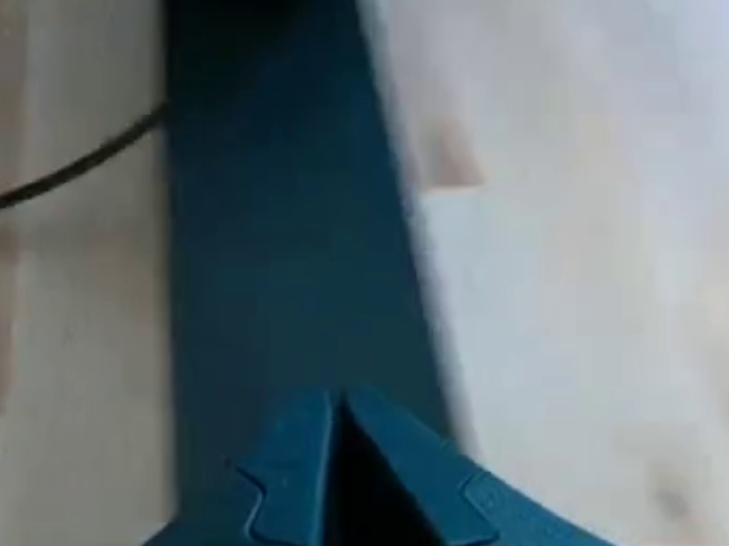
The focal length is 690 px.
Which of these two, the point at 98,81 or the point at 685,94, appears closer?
the point at 98,81

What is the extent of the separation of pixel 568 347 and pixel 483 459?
0.041 metres

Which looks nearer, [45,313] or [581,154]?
[45,313]

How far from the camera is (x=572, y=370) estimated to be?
0.190 meters

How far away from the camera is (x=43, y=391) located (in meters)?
0.164

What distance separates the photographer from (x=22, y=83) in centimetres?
20.8

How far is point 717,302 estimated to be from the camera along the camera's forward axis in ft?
0.679

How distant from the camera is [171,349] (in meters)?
0.174

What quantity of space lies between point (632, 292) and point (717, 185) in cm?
5.1

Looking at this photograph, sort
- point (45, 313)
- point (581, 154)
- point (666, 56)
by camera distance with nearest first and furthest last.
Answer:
point (45, 313)
point (581, 154)
point (666, 56)

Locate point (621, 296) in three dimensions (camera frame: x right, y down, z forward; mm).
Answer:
(71, 7, 203)

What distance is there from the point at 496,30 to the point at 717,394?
0.136m

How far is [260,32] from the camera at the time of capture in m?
0.217

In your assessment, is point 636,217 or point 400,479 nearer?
point 400,479

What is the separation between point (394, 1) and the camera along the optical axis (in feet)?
0.813

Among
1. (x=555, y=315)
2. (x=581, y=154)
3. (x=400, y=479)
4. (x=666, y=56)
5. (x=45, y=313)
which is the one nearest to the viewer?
(x=400, y=479)

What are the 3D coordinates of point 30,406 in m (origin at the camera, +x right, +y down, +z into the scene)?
(-0.084, 0.034, 0.162)

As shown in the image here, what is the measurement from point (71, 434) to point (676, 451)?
152 millimetres

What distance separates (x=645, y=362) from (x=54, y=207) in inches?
6.66

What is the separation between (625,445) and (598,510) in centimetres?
1.9

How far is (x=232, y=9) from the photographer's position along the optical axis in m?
0.218

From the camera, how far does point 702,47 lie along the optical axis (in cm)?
25.7

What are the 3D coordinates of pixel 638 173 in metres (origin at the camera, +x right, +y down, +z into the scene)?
(0.083, -0.030, 0.225)
